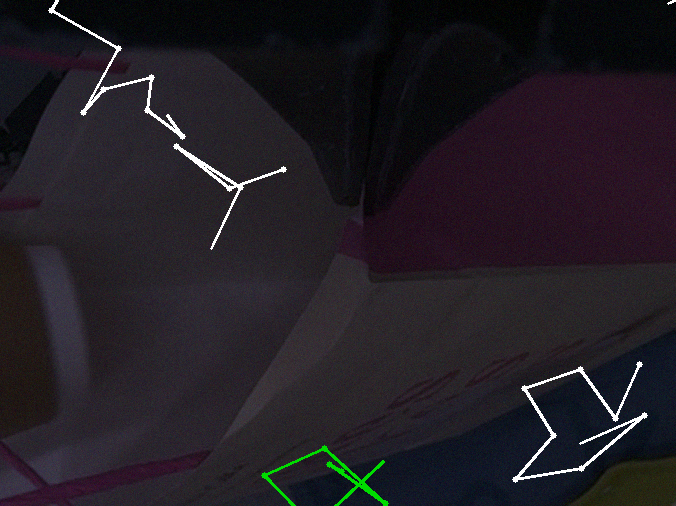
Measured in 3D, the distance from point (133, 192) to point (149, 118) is 3.5 cm.
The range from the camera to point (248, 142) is 26.6 cm.
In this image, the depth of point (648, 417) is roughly 42.1 cm.
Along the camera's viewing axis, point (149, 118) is 24.3 cm out.
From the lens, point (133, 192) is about 26.7 cm away.
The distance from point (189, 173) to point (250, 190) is 2.8 cm.
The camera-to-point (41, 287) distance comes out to 24.3 cm.
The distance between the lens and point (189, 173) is 26.9 cm.
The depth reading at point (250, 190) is 28.8 cm.
